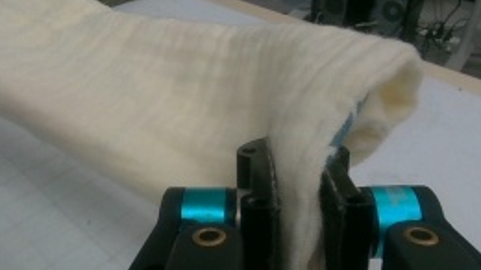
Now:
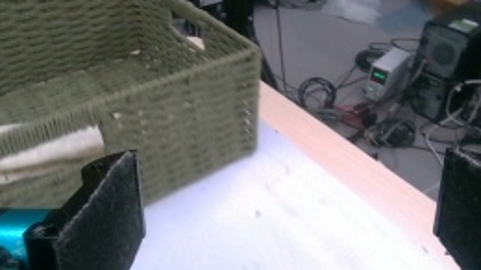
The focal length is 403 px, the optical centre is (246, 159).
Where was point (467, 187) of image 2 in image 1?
on the gripper
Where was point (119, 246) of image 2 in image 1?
on the gripper
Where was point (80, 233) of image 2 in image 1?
on the gripper
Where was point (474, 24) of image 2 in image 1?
out of view
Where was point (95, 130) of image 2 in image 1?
out of view
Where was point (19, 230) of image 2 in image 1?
on the gripper
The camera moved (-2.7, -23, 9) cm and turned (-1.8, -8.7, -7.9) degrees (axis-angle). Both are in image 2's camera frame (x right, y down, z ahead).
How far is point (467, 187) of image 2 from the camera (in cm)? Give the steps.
In image 1: it moves with the camera, so can't triangulate
Estimated depth ≈ 9.0 cm
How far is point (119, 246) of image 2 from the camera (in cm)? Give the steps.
In image 1: it moves with the camera, so can't triangulate
Estimated depth ≈ 8.9 cm
